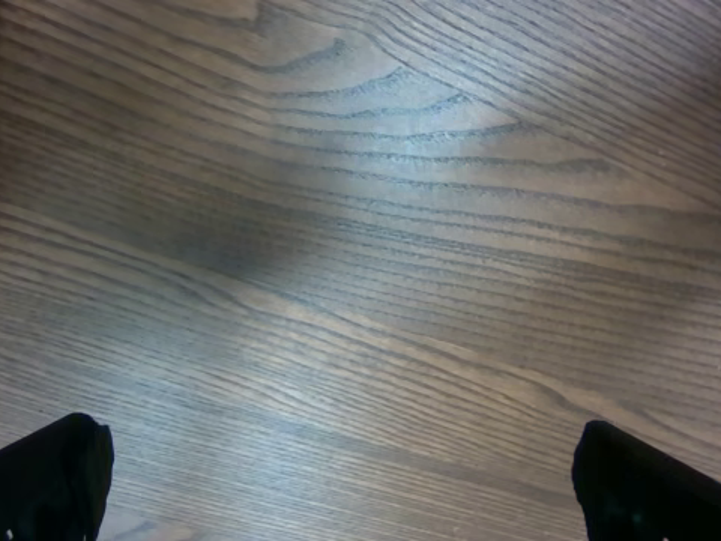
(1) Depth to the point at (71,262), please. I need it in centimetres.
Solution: 22.7
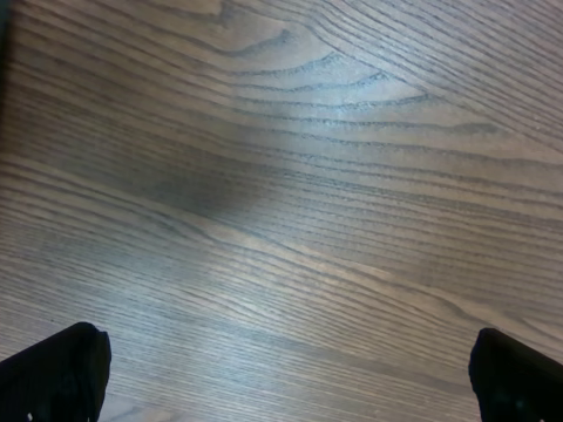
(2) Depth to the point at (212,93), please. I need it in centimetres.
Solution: 22.2
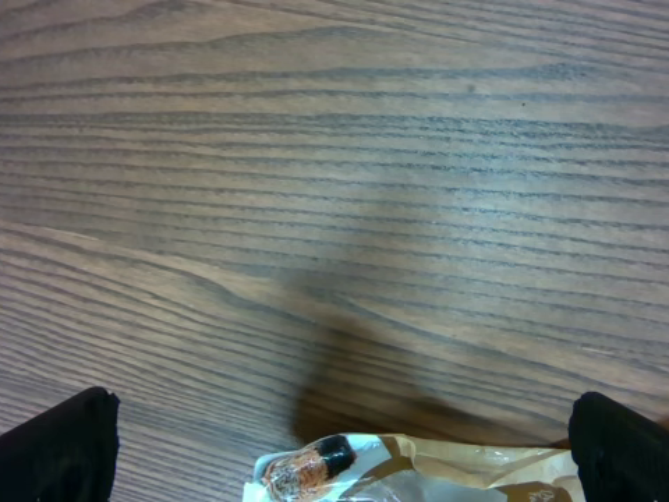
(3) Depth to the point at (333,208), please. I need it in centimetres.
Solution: 20.4
